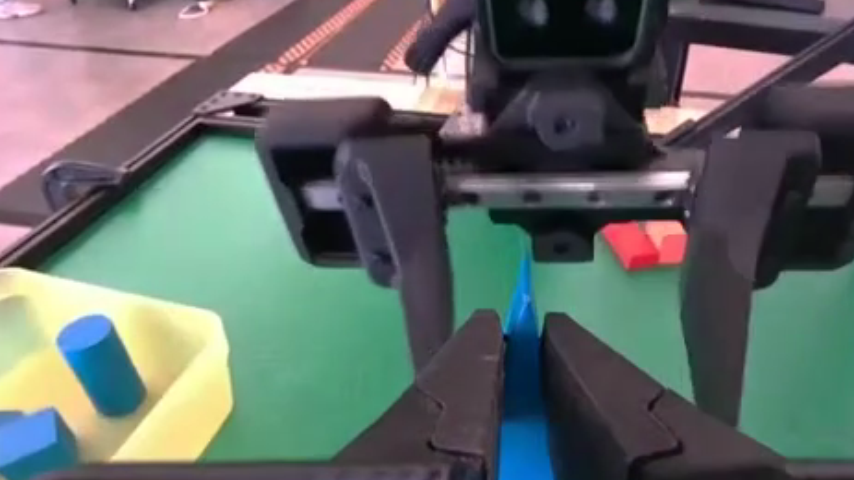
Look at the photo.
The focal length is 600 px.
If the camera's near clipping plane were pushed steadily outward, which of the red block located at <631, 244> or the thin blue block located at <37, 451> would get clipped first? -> the thin blue block
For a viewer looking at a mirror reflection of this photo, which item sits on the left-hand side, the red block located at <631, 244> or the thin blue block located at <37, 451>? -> the red block
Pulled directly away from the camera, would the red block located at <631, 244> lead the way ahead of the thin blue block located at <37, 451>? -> yes
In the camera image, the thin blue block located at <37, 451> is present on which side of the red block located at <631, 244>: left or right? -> left
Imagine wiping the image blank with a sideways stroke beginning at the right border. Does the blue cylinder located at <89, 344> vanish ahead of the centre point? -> no
